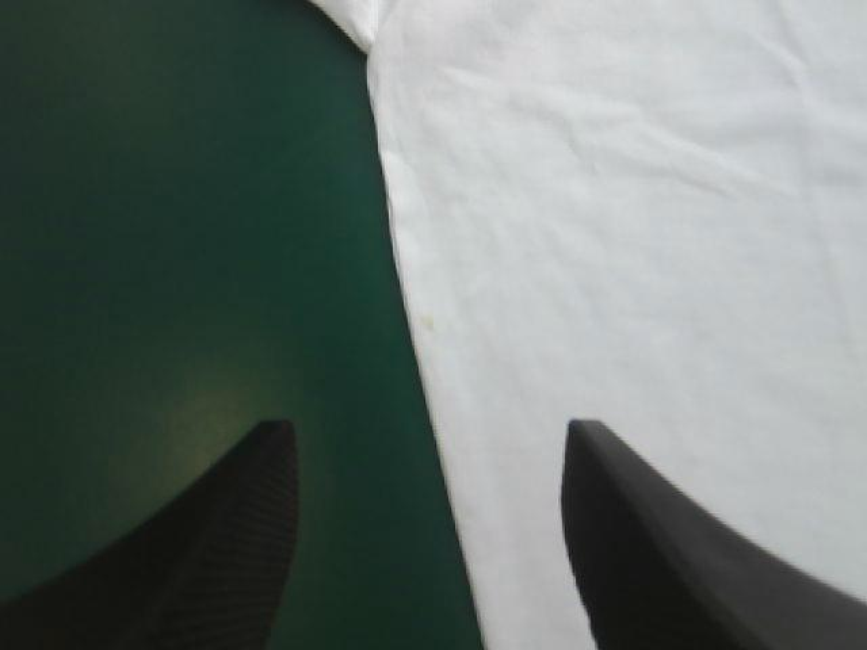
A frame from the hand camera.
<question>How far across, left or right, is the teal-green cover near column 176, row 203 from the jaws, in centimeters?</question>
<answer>My estimate is 9.6 cm left.</answer>
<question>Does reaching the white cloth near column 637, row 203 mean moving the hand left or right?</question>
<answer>I'd say right.</answer>
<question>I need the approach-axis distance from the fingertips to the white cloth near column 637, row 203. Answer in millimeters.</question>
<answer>Close to 131 mm.</answer>
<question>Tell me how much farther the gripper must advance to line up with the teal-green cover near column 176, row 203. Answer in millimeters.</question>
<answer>The teal-green cover near column 176, row 203 is 151 mm ahead.</answer>
